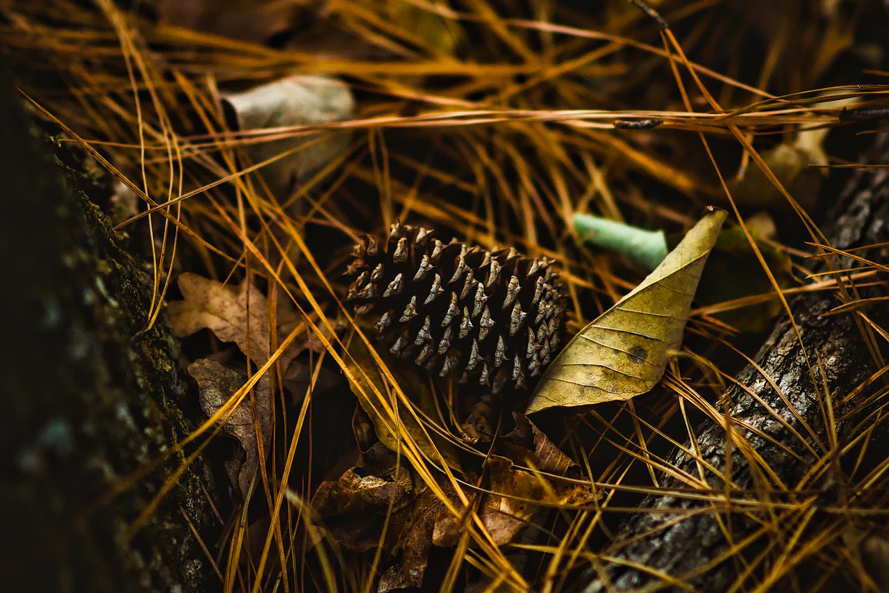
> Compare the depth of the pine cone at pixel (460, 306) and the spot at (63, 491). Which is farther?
The pine cone at pixel (460, 306)
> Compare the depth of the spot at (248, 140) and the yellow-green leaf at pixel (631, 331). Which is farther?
The spot at (248, 140)
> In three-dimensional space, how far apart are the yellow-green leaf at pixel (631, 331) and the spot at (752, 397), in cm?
Approximately 4.3 cm
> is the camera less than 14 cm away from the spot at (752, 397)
No
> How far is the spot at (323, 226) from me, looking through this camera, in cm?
Approximately 24.4 cm
